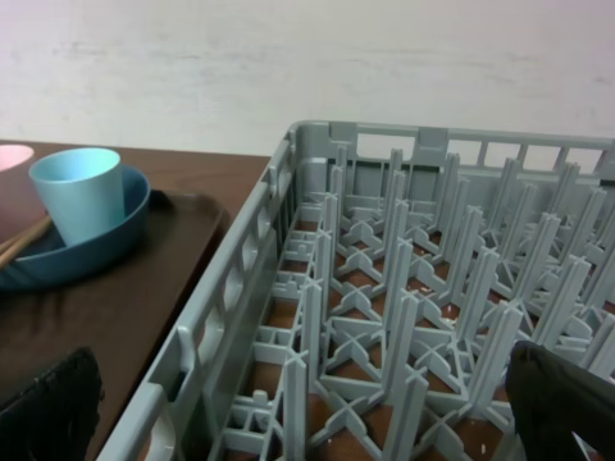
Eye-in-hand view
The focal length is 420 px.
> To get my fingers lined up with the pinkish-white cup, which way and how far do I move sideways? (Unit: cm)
left 25.6 centimeters
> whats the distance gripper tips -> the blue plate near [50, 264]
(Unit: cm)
31.2 centimeters
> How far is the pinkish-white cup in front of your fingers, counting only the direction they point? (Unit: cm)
27.2 centimeters
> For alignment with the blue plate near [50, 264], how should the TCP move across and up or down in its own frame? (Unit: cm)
left 19.9 centimeters, down 9.5 centimeters
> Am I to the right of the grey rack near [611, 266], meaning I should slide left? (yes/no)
no
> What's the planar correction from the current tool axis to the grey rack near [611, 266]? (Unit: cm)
right 24.0 centimeters, down 8.5 centimeters
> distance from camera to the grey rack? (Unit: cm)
31.2 centimeters
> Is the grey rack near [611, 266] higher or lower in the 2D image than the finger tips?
higher
